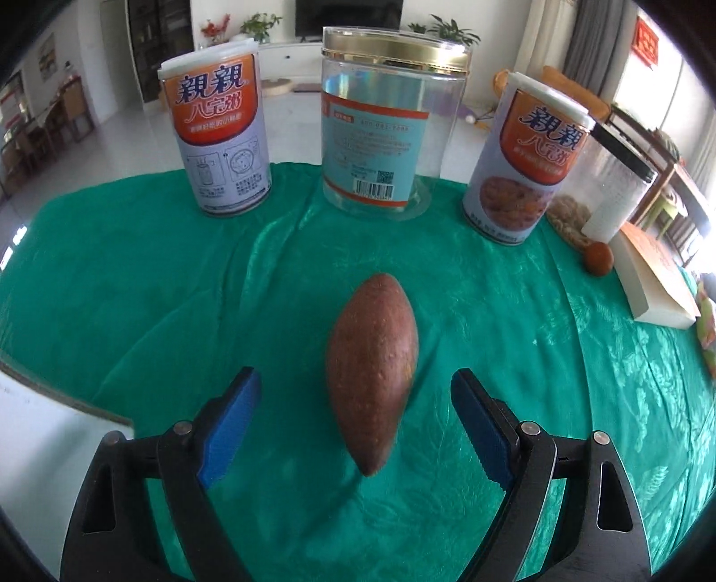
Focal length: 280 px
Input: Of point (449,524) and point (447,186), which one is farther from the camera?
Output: point (447,186)
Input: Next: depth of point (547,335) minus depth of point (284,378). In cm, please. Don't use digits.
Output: two centimetres
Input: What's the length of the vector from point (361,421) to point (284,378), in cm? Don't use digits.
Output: five centimetres
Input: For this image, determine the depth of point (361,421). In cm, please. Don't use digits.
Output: nine centimetres
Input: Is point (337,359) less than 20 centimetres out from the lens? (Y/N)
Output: Y
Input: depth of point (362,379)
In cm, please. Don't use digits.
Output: ten centimetres
